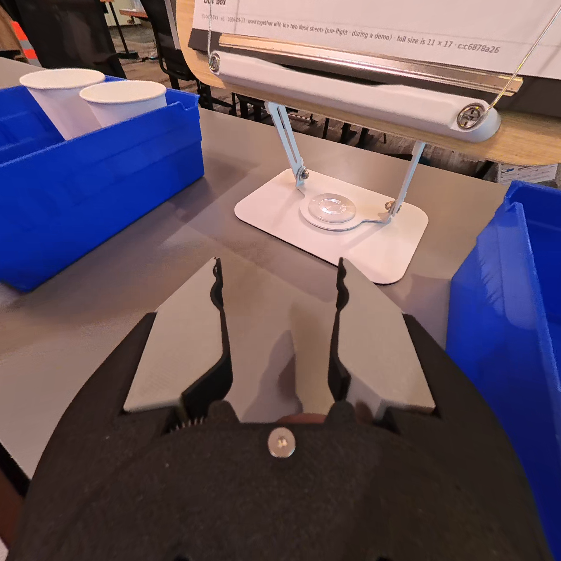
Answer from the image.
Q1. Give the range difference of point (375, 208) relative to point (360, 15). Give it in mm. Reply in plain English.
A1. In this image, point (375, 208) is behind point (360, 15) by roughly 175mm.

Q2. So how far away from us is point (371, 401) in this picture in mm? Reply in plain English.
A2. The distance between the lens and point (371, 401) is 63mm.

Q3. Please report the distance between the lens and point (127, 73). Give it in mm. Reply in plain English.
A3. The camera is separated from point (127, 73) by 3762mm.

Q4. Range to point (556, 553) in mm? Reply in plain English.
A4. Point (556, 553) has a depth from the camera of 66mm.

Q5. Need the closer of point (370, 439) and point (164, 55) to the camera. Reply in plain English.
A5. When point (370, 439) and point (164, 55) are compared by distance to the camera, the closer is point (370, 439).

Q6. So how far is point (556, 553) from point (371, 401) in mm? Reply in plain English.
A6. Measured point to point, point (556, 553) and point (371, 401) are 68mm apart.

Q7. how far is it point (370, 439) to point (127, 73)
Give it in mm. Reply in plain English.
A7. The segment joining point (370, 439) and point (127, 73) has a length of 5567mm.

